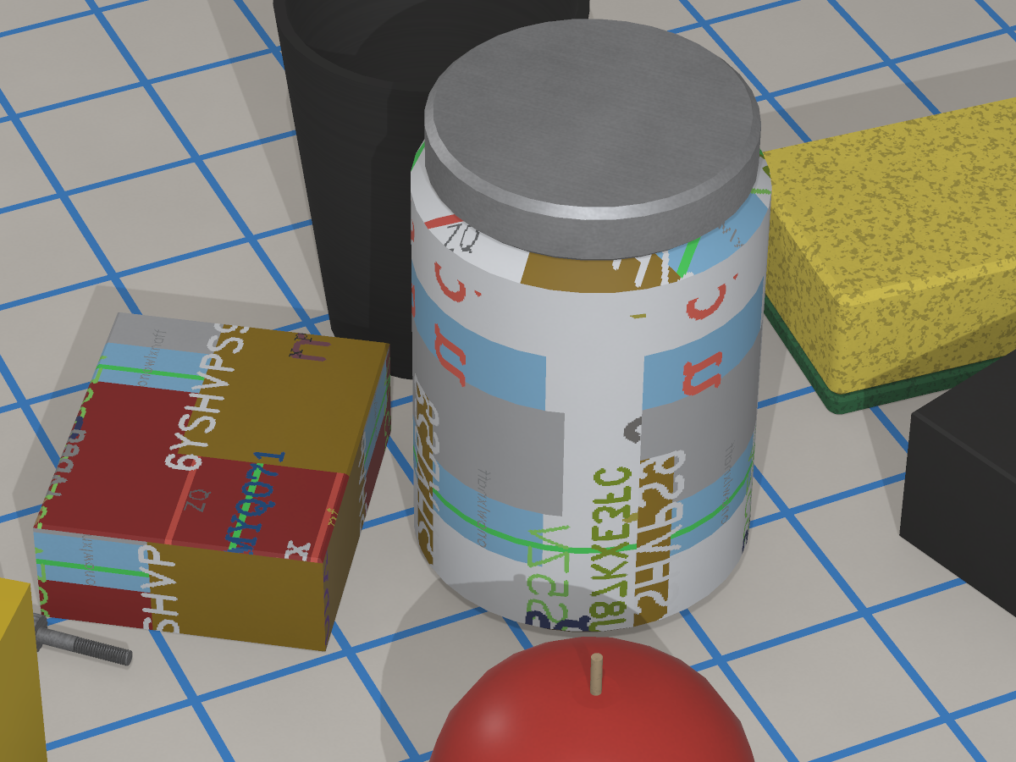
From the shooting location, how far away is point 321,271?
3.317ft

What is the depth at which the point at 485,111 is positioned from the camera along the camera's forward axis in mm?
880

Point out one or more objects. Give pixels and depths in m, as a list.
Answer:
- bolt (78,643): 0.924 m
- jar (587,323): 0.867 m

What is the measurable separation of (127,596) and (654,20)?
292 mm

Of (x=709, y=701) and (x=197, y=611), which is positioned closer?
(x=709, y=701)

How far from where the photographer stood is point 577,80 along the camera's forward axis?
890 mm

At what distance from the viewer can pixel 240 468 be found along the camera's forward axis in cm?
93.6

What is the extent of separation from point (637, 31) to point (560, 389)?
89 mm

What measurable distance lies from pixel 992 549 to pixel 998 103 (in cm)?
15.5

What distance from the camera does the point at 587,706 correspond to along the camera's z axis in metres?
0.822

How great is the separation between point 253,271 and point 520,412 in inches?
6.88

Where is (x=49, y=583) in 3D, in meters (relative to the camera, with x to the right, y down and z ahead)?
(-0.110, 0.049, 0.931)

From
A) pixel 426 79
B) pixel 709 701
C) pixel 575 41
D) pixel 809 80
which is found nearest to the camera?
pixel 709 701

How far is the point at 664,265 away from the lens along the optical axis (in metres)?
0.865

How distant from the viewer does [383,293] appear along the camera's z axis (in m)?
0.989

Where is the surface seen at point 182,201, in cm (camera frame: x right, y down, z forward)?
(-9.0, -5.0, 106.7)

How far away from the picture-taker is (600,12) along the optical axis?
1.139 meters

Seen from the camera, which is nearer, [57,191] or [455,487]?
[455,487]
